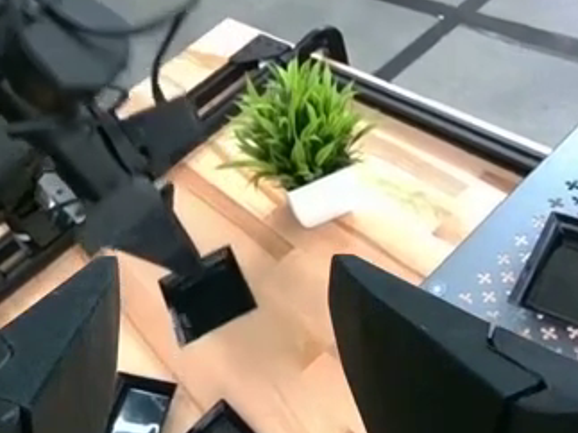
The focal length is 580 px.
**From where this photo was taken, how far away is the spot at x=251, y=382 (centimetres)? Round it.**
It's about 50 cm away.

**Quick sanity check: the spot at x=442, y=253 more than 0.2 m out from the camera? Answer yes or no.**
Yes

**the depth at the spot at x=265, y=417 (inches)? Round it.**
Roughly 19 in.

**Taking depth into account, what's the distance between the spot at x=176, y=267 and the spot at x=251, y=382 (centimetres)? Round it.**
They're about 13 cm apart.

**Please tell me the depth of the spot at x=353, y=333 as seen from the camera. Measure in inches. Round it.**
Looks like 4 in.

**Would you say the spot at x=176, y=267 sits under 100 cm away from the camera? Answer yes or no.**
Yes

